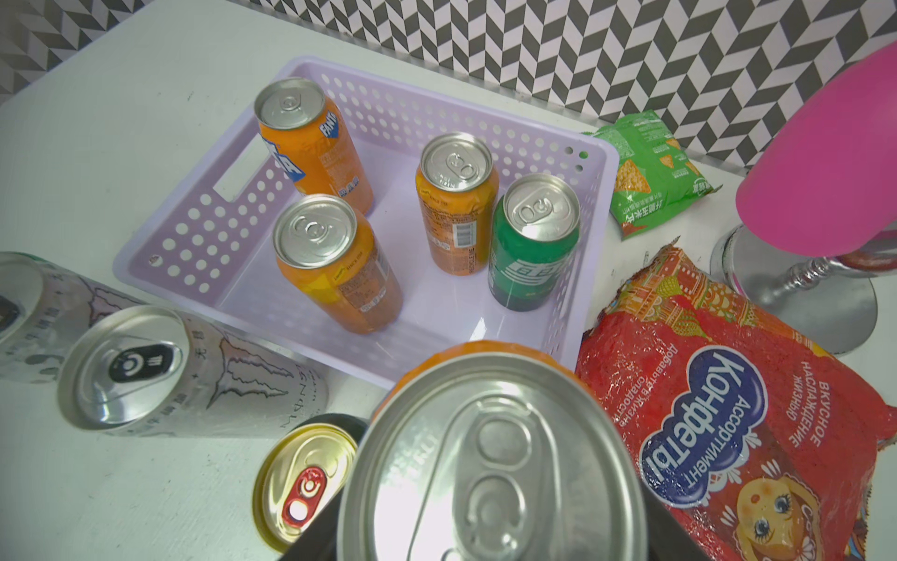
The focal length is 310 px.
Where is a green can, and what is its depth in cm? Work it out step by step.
Location: (537, 211)
Endpoints: (492, 238), (575, 246)
Apparent span = sqrt((575 - 492)^2 + (246 - 238)^2) = 83 px
True span ≈ 5.9 cm
Depth = focal length * true span / apparent span = 310 * 5.9 / 83 = 22.0 cm
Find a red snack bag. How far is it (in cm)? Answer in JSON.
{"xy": [755, 427], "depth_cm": 23.5}
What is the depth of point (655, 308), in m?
0.276
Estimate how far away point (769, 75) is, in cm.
31.7
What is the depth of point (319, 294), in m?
0.217
